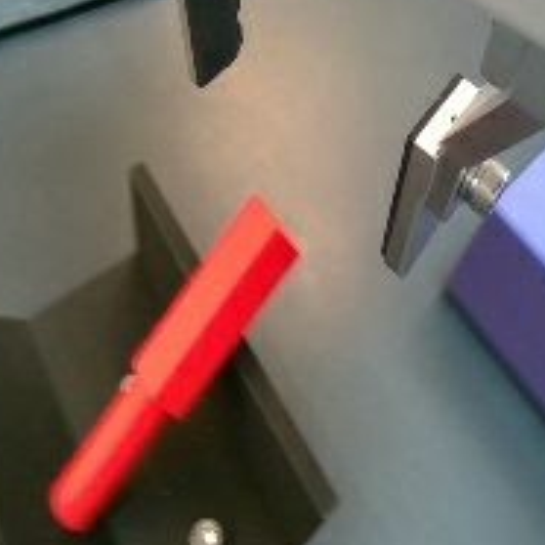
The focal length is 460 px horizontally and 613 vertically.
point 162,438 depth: 17.9 centimetres
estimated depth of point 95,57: 27.2 centimetres
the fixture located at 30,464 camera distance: 15.2 centimetres
